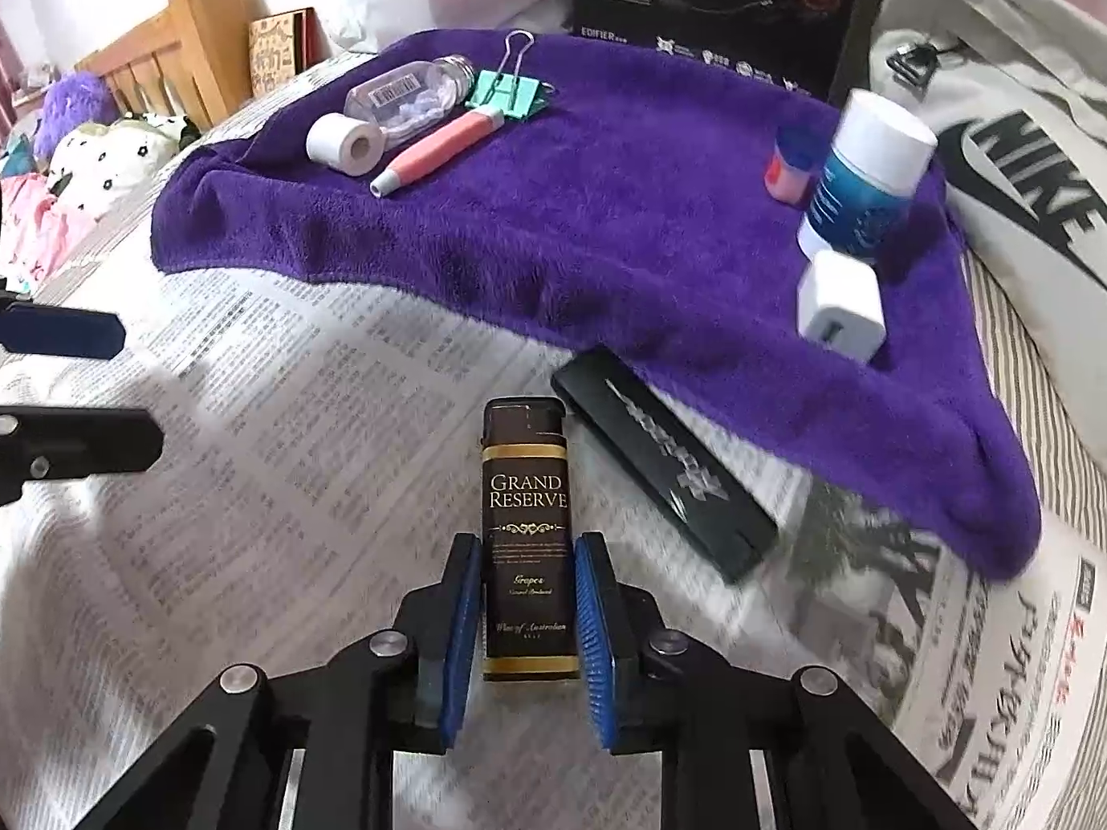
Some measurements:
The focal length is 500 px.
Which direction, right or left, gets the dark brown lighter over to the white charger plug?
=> Right
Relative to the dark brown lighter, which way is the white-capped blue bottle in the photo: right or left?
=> Right
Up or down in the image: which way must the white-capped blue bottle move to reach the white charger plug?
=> Down
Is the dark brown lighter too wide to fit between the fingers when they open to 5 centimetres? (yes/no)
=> No
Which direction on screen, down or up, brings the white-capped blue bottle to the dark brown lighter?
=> Down
